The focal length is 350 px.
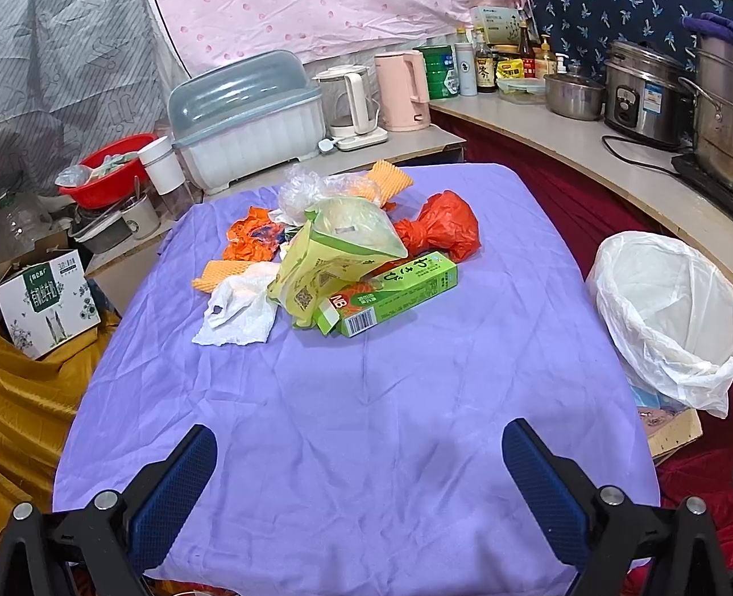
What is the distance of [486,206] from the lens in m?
0.531

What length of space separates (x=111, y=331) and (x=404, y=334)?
2.776 feet

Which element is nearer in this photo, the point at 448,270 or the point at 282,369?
the point at 282,369

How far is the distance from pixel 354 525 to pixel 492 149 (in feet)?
3.089

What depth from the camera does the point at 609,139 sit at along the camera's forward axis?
0.637m

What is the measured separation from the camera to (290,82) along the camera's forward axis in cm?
76.9

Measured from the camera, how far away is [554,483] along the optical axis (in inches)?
2.76

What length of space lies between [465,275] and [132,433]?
0.440 metres

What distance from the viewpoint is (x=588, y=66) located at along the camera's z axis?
0.884 m

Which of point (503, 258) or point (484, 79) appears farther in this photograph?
point (484, 79)

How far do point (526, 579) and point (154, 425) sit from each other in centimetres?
39.0

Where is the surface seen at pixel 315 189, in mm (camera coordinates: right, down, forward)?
(-63, -137, 424)

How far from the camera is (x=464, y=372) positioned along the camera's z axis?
1.052 feet

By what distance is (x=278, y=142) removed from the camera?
0.803m

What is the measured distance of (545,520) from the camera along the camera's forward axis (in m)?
0.071

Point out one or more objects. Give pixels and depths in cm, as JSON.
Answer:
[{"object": "green box", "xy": [396, 294], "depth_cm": 36.9}, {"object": "table", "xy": [356, 436], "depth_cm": 28.8}, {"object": "purple cloth", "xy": [498, 350], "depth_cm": 33.3}, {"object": "orange bag", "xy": [441, 228], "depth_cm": 42.4}]

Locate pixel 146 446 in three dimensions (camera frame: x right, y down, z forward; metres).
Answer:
(-0.238, 0.157, 0.298)

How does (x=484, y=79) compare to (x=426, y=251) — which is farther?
(x=484, y=79)
